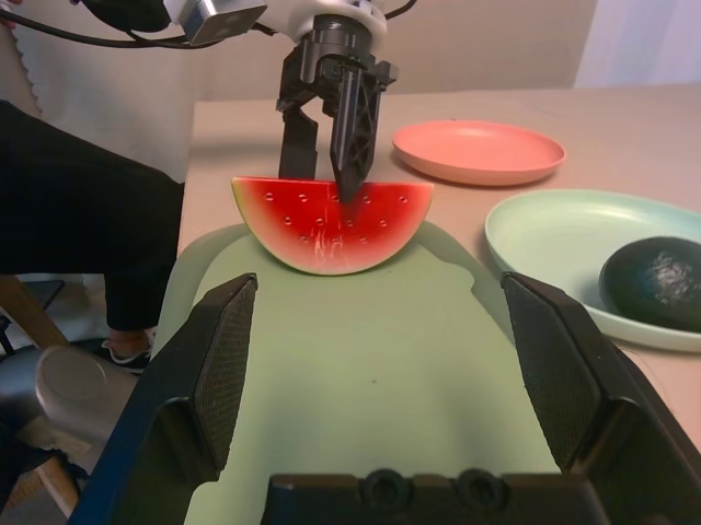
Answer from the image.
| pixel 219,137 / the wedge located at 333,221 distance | 30 centimeters |
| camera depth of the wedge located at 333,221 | 27 centimeters |
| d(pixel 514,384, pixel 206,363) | 16 centimeters |
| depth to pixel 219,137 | 51 centimeters |
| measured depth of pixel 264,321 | 24 centimeters |
